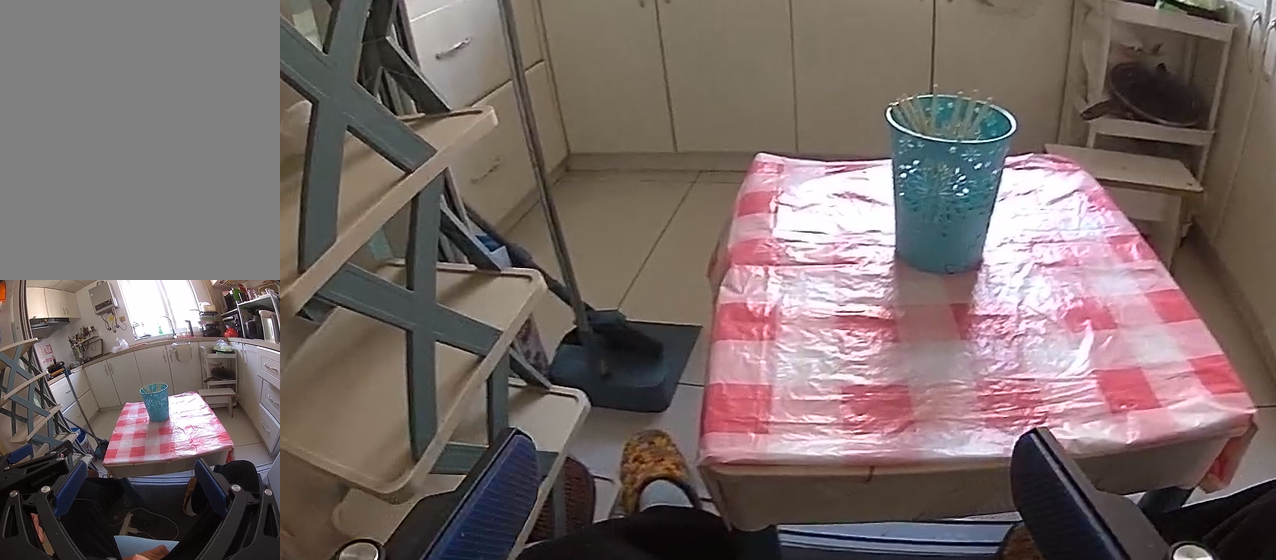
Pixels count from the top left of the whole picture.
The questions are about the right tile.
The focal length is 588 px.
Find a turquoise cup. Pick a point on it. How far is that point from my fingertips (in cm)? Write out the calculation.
Where the fingertips would meet: pixel (770, 421), depth: about 13.1 cm
Turquoise cup: pixel (949, 189), depth: about 54.1 cm
Ahead = object depth - fingertip depth = 54.1 - 13.1 = 41.0 cm
Right of the fingertips: about 17.1 cm
Down from the fingertips: about -11.2 cm
Distance = sqrt(ahead^2 + right^2 + down^2) = sqrt(41.0^2 + 17.1^2 + (-11.2)^2) = 45.8 cm
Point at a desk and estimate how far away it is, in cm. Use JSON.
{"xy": [966, 403], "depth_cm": 45.7}
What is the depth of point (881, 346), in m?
0.521
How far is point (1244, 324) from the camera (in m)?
1.034
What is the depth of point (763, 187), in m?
0.770
